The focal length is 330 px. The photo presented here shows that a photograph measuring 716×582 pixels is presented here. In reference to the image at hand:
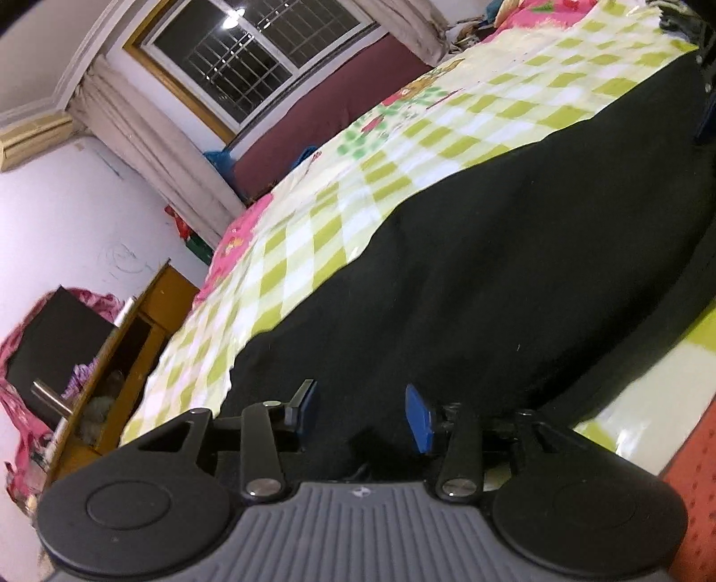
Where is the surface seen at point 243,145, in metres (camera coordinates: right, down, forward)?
(-0.884, -1.256, 2.190)

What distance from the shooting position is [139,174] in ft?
7.225

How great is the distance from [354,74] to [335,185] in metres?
1.754

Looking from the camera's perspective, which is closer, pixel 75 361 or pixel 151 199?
pixel 75 361

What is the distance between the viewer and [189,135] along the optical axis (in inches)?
83.24

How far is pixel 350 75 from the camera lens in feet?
5.953

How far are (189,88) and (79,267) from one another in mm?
1636

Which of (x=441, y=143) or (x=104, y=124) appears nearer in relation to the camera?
(x=441, y=143)

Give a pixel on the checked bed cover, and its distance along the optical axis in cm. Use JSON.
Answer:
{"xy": [402, 148], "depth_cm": 54.5}

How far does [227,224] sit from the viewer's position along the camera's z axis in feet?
7.512

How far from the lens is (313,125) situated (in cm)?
199.5

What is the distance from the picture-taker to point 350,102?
1.902 metres

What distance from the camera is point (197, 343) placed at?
621mm

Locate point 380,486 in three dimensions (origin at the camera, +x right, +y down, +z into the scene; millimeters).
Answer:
(4, 36, 62)

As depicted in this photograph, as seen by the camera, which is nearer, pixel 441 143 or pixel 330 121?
pixel 441 143

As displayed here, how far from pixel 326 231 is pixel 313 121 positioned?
1933 mm

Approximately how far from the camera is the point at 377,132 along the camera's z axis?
77.8 centimetres

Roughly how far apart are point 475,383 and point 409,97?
101.3 centimetres
